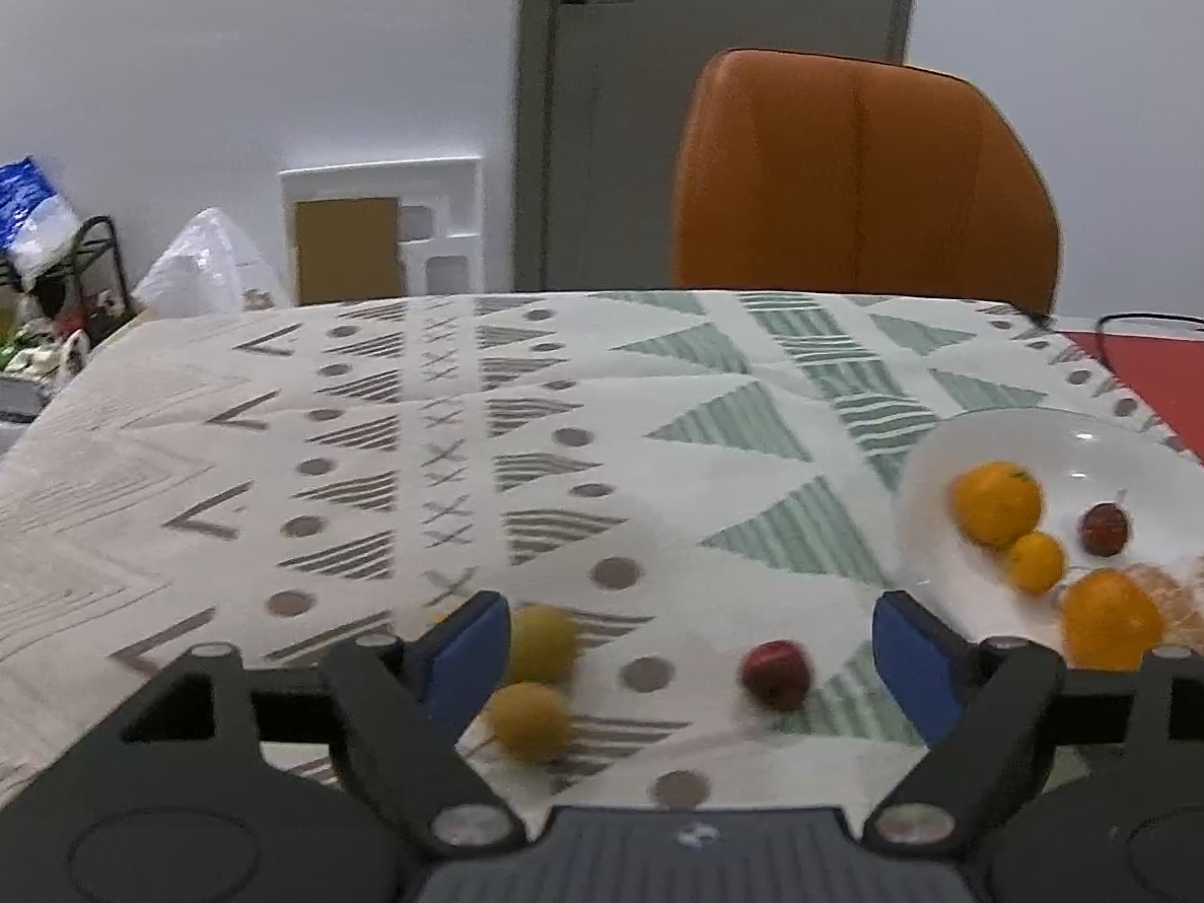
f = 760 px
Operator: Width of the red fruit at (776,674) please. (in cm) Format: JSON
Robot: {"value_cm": 2.5}
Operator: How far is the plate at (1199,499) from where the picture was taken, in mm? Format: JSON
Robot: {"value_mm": 318}
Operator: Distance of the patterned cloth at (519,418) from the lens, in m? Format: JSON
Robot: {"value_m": 0.369}
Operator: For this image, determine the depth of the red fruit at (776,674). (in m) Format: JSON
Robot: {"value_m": 0.236}
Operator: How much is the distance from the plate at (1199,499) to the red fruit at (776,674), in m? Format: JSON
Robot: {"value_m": 0.245}
